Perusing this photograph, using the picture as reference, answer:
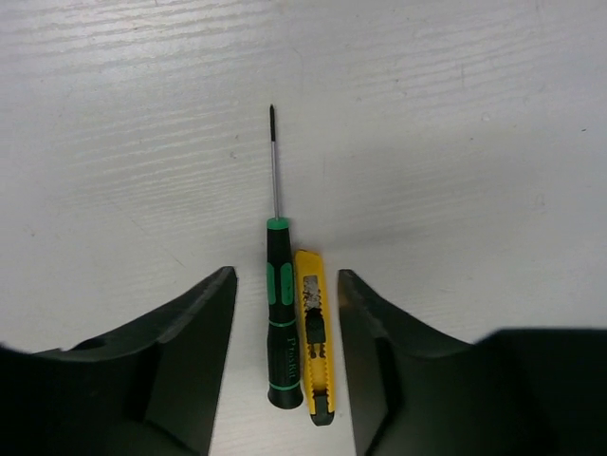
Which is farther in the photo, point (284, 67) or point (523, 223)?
point (523, 223)

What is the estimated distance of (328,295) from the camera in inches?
7.37

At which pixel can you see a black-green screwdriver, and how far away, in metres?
(278, 323), 0.177 metres

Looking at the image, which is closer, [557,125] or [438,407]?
[438,407]

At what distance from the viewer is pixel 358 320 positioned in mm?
98

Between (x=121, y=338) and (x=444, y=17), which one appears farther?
(x=444, y=17)

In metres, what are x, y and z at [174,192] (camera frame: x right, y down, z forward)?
(-0.056, -0.019, 0.166)

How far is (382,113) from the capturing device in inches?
6.26

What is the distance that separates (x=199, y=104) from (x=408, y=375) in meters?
0.138

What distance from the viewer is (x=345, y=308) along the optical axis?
5.00 inches

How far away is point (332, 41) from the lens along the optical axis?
0.489 ft

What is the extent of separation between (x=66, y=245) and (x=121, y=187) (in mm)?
40

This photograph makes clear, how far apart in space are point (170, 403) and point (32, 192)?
0.451 feet

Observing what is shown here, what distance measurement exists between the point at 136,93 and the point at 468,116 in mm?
142

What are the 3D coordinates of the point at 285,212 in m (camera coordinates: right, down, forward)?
(-0.007, -0.010, 0.172)

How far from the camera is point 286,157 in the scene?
0.163 meters

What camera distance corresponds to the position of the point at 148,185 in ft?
0.540

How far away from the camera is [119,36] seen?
0.475 ft
